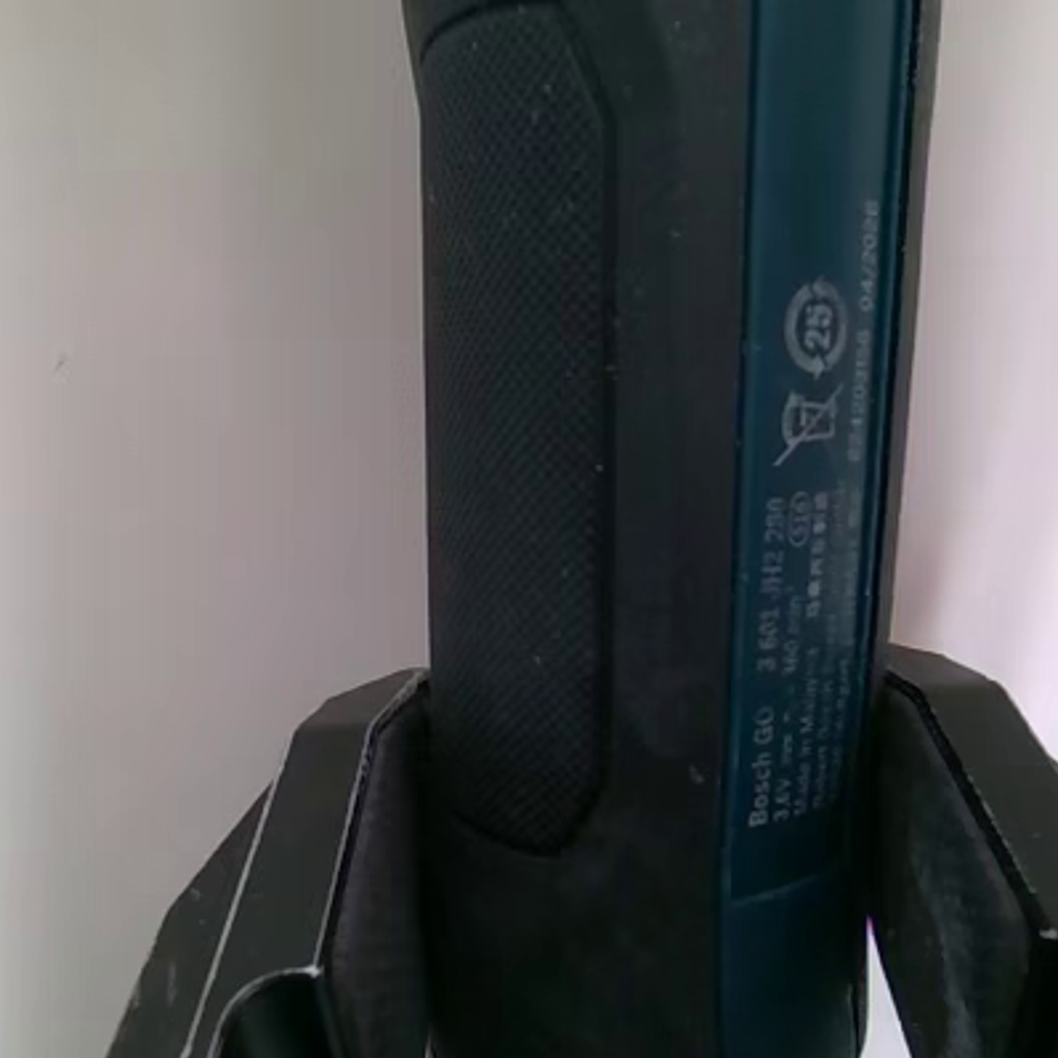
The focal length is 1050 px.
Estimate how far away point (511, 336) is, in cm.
7.1
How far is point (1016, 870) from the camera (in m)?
0.062
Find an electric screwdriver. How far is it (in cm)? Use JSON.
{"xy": [663, 179], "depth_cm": 6.4}
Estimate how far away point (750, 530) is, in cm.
6.8
